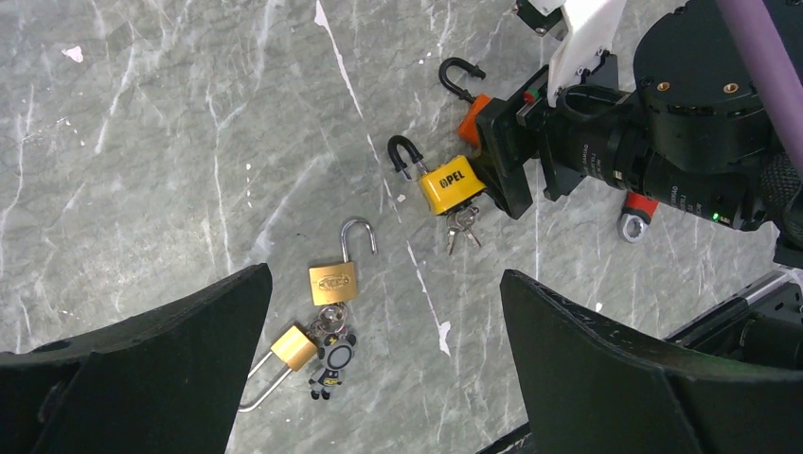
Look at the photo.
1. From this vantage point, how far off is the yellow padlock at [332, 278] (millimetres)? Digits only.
331
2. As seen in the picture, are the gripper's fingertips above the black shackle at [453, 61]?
no
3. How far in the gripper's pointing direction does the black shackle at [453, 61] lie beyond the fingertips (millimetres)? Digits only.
266
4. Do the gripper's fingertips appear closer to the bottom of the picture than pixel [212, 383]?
no
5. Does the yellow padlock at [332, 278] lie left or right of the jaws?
left
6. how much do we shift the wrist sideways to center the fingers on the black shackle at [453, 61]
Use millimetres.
right: 51
